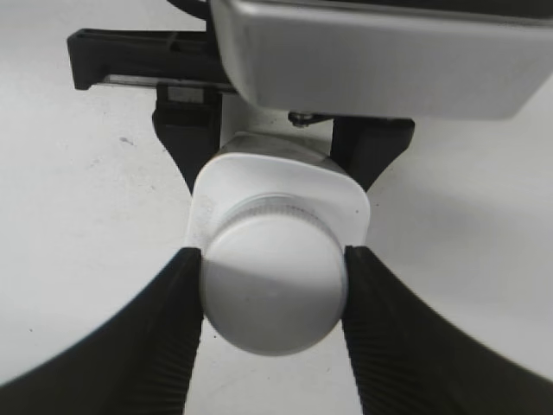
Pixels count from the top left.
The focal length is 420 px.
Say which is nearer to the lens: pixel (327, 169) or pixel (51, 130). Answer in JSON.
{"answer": "pixel (327, 169)"}
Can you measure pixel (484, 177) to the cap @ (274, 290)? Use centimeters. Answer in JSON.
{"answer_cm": 17.3}
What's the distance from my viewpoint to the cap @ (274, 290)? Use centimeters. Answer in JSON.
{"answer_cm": 10.6}
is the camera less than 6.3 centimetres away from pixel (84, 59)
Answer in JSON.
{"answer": false}
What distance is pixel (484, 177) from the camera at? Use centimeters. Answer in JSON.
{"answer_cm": 23.3}
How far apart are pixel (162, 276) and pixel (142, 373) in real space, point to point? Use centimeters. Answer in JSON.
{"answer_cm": 3.3}
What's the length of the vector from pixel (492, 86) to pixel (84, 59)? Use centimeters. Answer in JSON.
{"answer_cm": 13.7}
